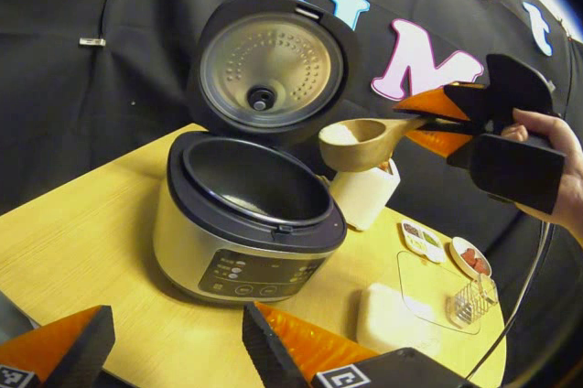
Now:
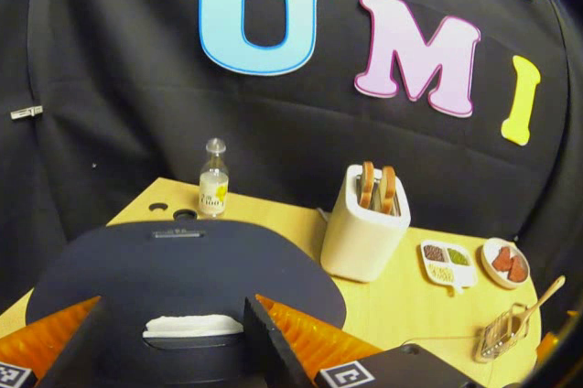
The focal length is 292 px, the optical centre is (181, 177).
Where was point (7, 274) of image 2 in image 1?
[21, 185]
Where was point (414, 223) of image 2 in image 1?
[395, 204]
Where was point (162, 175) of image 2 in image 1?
[191, 122]
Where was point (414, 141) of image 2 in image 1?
[410, 143]
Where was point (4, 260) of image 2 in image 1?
[22, 172]
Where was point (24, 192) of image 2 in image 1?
[62, 114]
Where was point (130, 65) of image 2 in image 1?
[196, 27]
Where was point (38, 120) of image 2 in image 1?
[99, 51]
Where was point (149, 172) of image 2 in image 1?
[179, 119]
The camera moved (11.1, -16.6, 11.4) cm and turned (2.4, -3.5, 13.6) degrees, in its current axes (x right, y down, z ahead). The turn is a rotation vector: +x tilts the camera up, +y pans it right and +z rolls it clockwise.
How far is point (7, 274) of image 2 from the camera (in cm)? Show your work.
In image 1: (21, 185)
Lens distortion: too large to triangulate
Depth ~ 79.0 cm
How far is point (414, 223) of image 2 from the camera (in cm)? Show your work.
In image 1: (395, 204)
Lens distortion: too large to triangulate
Depth ~ 61.3 cm
